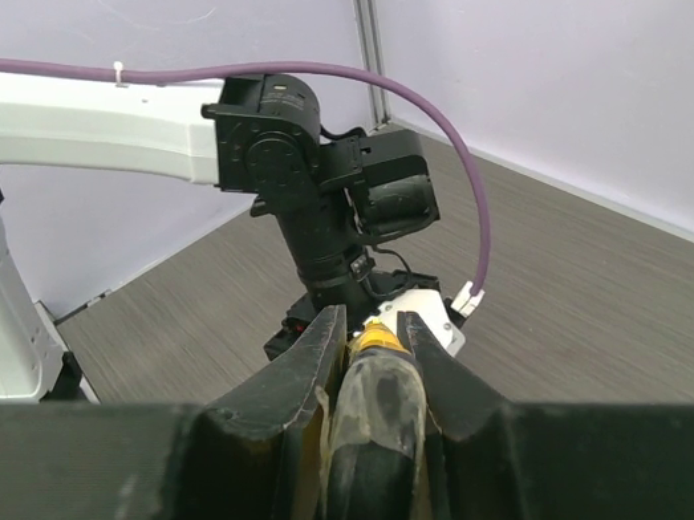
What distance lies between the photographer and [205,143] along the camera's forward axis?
1.051 ft

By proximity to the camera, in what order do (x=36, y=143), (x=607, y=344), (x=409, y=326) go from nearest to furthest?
(x=409, y=326) → (x=36, y=143) → (x=607, y=344)

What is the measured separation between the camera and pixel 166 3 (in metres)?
0.746

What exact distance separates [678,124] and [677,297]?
225mm

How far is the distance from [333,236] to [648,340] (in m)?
0.434

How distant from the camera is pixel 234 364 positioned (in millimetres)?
676

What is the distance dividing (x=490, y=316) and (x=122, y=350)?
49.9cm

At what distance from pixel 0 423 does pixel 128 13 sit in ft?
2.685

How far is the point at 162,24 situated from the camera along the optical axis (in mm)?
756

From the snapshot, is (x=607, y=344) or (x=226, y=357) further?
(x=226, y=357)

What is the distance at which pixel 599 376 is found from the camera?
1.858 feet

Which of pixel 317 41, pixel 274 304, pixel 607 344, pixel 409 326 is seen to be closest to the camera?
pixel 409 326

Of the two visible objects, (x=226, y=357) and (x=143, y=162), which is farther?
(x=226, y=357)

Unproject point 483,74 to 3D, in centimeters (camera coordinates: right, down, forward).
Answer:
(22.6, -30.5, 84.1)

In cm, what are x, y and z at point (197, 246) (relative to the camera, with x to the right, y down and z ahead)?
(-24.4, -2.3, 86.5)

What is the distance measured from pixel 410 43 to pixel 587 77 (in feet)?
1.129

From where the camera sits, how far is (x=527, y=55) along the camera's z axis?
75.8cm

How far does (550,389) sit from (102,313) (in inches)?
24.89

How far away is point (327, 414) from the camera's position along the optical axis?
8.7 cm

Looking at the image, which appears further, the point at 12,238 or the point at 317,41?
the point at 317,41

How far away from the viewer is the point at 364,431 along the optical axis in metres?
0.085

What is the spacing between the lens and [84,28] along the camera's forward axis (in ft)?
2.293

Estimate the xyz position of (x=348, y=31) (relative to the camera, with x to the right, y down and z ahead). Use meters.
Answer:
(0.003, -0.423, 0.959)
